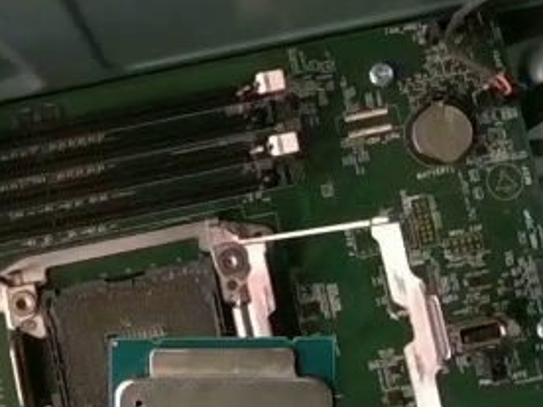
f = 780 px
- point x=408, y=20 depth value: 10.7 in.
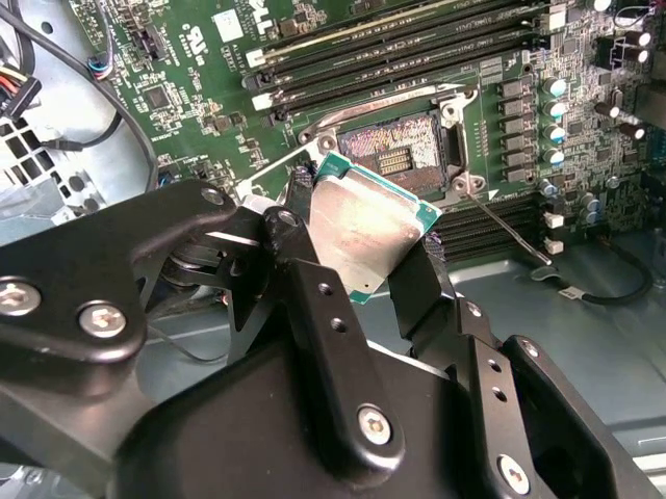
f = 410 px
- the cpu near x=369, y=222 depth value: 5.6 in.
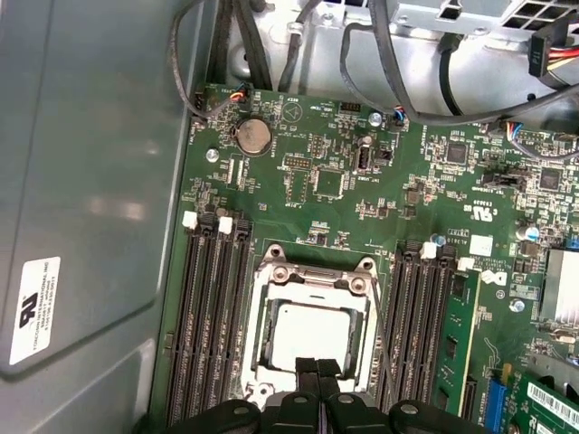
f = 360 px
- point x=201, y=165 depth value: 8.6 in.
